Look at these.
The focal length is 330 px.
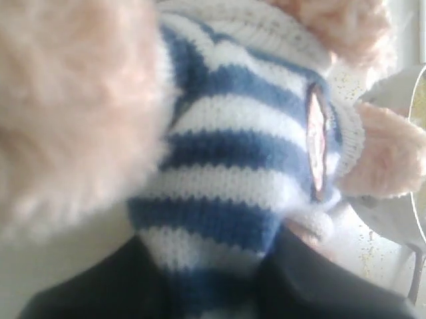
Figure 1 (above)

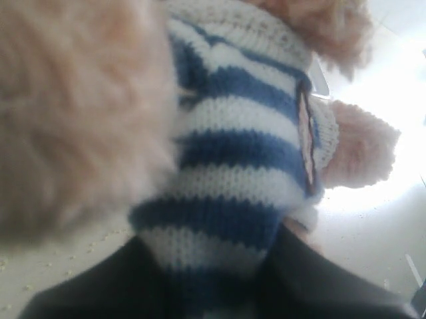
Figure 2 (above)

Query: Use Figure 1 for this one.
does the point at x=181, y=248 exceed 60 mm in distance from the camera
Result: Yep
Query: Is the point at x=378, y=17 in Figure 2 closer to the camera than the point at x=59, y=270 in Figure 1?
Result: Nope
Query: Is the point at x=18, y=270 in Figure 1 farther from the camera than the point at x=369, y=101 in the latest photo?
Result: Nope
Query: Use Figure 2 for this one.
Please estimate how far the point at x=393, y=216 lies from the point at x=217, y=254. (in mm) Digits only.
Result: 584
